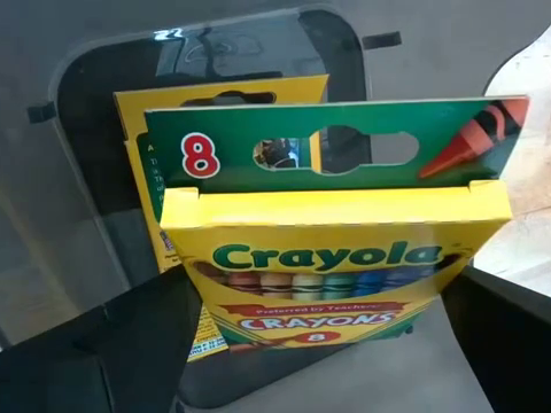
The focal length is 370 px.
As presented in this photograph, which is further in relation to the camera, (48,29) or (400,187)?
(48,29)

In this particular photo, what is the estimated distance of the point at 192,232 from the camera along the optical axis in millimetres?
74

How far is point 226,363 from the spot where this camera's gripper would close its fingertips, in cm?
10.9

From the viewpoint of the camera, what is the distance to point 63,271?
15.7 cm

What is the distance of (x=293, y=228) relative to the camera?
73 mm

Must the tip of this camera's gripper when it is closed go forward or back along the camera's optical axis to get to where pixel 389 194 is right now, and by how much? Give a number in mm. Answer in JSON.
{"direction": "back", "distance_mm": 34}

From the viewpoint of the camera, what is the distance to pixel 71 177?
0.147 metres

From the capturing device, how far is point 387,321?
113mm

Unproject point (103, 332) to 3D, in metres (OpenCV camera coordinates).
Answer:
(-0.030, 0.022, 0.065)

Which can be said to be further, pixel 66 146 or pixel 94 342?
pixel 66 146

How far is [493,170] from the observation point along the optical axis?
74 mm

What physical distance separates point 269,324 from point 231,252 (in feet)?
0.135

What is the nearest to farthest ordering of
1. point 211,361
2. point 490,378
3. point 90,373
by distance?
point 90,373 → point 490,378 → point 211,361

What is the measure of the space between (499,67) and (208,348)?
0.219 meters

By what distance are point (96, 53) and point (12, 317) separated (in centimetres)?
11.2

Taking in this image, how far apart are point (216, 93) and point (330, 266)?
0.267 ft

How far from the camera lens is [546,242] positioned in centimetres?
27.5

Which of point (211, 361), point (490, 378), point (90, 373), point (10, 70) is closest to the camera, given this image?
point (90, 373)

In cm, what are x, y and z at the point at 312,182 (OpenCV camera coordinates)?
(0.8, -0.5, 7.6)

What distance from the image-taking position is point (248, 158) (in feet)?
0.239

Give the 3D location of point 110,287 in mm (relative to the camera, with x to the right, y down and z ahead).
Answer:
(-73, 36, 167)

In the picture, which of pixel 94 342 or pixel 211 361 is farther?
pixel 211 361

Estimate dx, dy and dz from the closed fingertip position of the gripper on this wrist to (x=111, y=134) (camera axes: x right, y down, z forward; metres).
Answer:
(-0.078, -0.048, 0.037)

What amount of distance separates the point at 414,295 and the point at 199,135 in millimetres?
70

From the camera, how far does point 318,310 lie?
0.104 metres

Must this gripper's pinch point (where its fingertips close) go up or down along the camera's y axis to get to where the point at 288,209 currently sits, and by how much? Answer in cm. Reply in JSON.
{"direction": "up", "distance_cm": 1.9}

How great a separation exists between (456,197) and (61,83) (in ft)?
0.448
